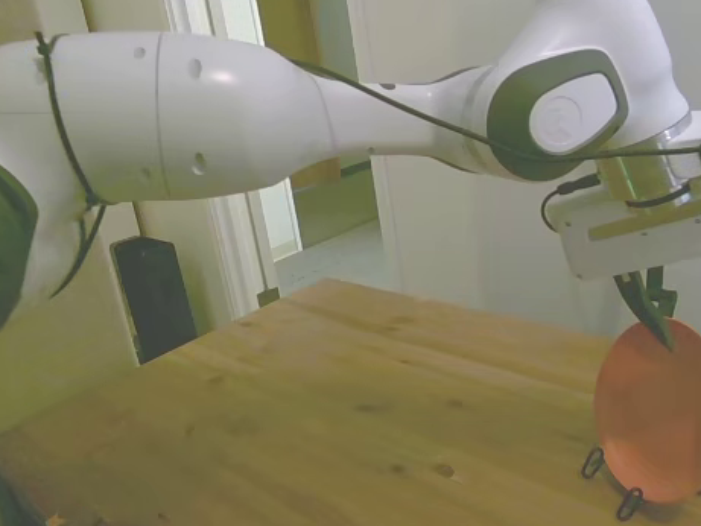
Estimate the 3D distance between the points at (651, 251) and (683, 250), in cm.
2.6
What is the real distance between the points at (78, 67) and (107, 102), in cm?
2.6
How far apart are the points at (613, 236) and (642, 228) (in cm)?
2.6
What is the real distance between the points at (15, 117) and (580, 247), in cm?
43.9
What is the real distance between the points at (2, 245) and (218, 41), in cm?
16.5
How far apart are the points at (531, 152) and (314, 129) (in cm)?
16.0
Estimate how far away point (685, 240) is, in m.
0.505
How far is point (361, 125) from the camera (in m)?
0.497
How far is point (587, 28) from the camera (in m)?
0.431
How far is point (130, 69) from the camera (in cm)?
34.5
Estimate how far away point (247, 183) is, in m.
0.386
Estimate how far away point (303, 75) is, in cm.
43.7
